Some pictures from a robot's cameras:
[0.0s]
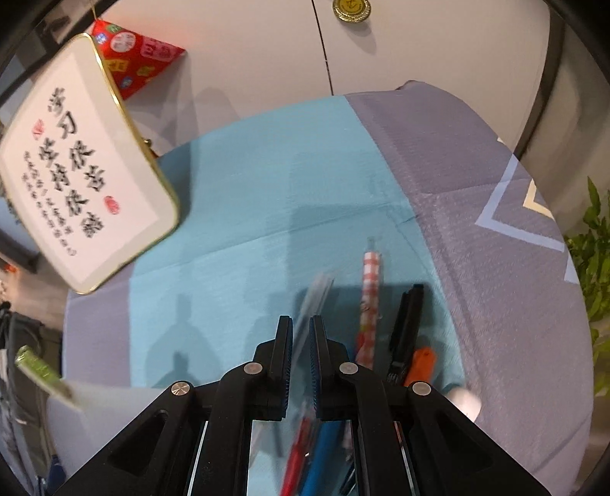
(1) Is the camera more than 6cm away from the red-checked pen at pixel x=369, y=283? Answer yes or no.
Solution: yes
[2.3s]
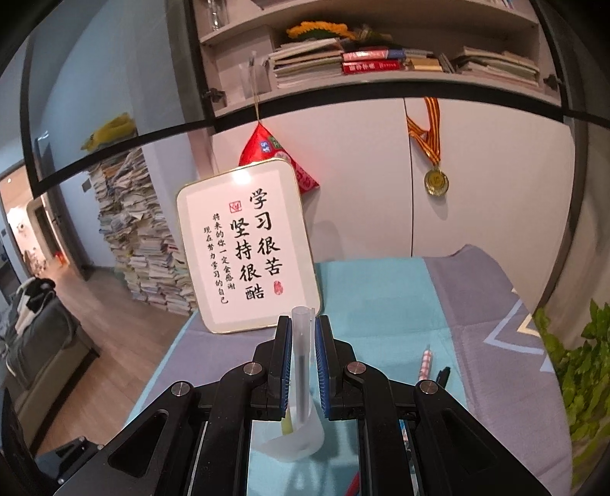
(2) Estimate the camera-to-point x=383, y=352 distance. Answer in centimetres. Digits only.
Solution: 26.5
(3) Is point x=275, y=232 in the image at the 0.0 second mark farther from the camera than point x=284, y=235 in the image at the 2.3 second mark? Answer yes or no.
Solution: no
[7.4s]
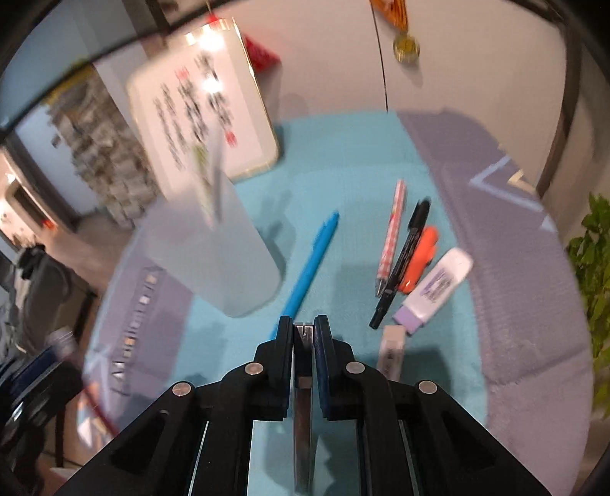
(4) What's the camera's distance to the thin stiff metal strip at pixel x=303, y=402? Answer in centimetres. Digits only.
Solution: 8.8
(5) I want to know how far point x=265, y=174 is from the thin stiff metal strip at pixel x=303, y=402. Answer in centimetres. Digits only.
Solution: 28.2
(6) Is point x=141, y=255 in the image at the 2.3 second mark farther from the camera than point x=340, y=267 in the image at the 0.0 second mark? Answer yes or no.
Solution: yes
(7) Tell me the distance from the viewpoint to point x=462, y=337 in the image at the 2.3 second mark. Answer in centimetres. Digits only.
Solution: 24.8
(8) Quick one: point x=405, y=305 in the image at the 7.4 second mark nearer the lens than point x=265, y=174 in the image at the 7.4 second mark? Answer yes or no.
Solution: yes
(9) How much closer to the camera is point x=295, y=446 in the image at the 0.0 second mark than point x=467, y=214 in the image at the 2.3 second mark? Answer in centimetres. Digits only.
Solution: 39.1
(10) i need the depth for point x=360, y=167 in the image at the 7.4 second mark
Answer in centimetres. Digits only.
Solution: 27.1
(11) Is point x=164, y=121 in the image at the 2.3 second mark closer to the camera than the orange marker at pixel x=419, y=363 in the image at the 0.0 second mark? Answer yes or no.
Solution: no
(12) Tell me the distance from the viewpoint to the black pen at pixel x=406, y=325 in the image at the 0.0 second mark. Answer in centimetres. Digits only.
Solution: 11.8
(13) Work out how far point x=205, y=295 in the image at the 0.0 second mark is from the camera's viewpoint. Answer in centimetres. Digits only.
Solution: 16.0
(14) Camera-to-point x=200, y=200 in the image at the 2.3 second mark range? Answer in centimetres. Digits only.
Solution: 32.9
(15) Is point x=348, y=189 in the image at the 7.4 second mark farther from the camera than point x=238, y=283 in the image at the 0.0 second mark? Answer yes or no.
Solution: yes
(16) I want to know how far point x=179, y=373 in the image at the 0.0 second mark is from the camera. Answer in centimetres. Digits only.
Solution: 13.7
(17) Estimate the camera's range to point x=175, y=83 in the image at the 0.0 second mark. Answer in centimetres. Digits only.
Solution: 32.2
